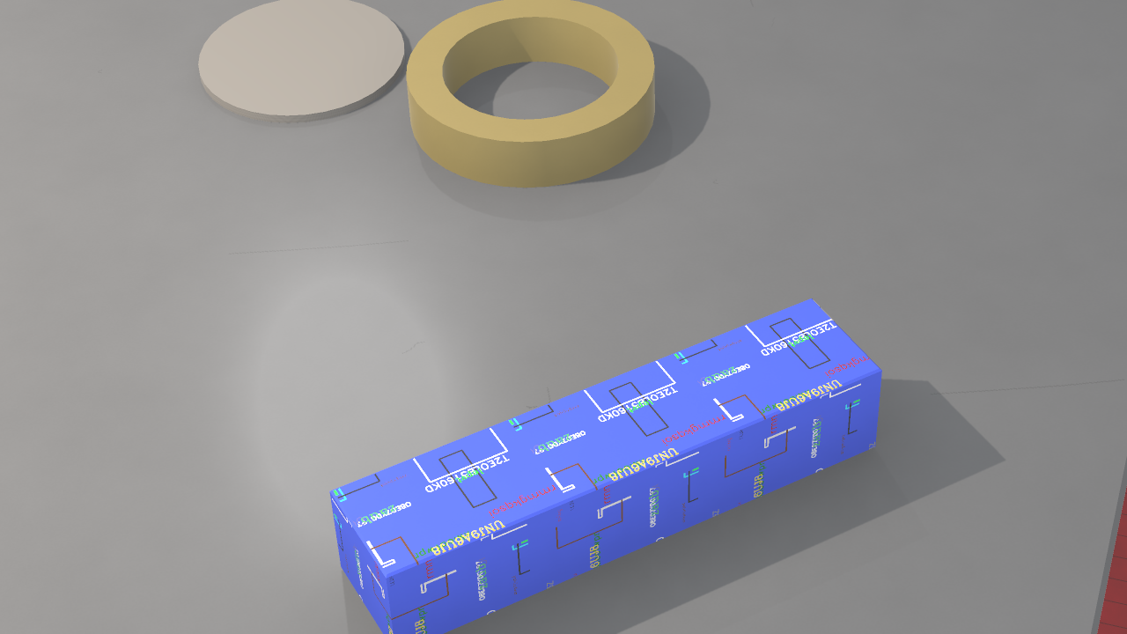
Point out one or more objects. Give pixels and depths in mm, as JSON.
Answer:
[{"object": "box", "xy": [605, 471], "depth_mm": 738}]

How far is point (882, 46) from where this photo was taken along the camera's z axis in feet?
3.23

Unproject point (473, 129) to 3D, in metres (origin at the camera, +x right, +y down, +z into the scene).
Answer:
(-0.037, -0.078, 0.909)

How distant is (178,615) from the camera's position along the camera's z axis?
74.8 cm

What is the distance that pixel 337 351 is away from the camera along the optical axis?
0.84 metres

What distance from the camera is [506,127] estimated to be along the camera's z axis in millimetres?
910

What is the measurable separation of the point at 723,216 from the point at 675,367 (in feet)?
0.46

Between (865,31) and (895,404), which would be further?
(865,31)

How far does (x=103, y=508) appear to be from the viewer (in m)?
0.79

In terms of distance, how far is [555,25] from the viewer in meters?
0.97

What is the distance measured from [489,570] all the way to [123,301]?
0.23 metres

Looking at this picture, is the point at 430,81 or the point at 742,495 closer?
the point at 742,495

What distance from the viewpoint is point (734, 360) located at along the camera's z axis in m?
0.78

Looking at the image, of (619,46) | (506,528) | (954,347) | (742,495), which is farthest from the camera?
(619,46)

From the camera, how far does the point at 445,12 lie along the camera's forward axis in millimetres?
1017

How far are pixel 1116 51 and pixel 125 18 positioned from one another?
0.45 meters

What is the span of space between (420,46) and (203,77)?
10.1 centimetres

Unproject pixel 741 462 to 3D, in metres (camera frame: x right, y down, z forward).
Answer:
(0.062, 0.051, 0.763)
